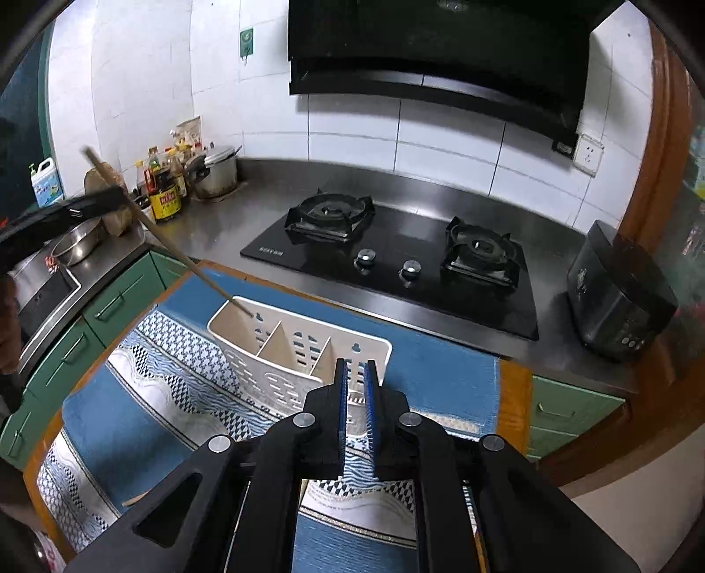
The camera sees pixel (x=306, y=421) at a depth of 78 millimetres.
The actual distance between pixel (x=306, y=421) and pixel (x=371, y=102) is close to 918 millimetres.
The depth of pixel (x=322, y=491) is 270 millimetres.
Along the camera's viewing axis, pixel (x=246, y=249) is 670 millimetres out.
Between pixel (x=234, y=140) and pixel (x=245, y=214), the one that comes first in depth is pixel (x=245, y=214).
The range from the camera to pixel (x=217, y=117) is 897 millimetres.
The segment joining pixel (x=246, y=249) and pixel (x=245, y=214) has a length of 233 millimetres.
